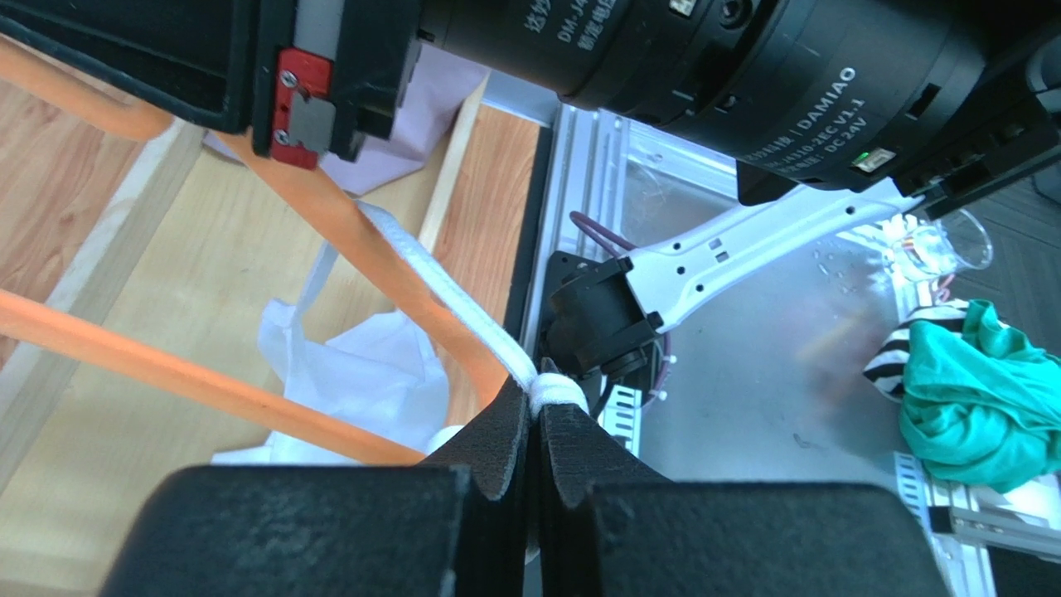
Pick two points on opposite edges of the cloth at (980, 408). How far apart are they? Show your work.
True size ≈ 20.4 cm
Opposite edges: (980, 301), (980, 483)
Size in pixels = 483 - 301 = 182 px
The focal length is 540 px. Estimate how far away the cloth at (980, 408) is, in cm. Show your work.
Depth = focal length × true size / size in pixels = 540 × 20.4 / 182 = 60.5 cm
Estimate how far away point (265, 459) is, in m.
0.410
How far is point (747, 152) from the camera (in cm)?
11.7
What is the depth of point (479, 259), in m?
0.539
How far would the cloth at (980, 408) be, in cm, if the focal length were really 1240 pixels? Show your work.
Depth = focal length × true size / size in pixels = 1240 × 20.4 / 182 = 139.0 cm
